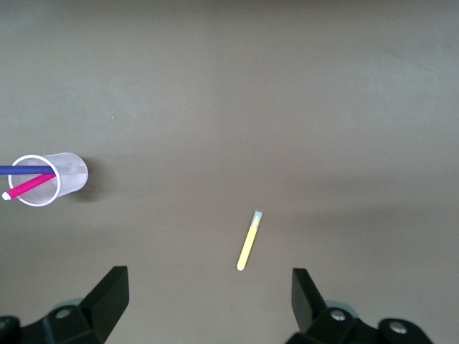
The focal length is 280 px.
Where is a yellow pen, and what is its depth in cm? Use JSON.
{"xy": [247, 249], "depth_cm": 58.6}
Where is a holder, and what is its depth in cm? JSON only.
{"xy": [62, 178], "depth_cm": 48.1}
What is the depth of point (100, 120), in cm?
55.2
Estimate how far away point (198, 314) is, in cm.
61.3
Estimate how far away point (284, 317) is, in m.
0.610
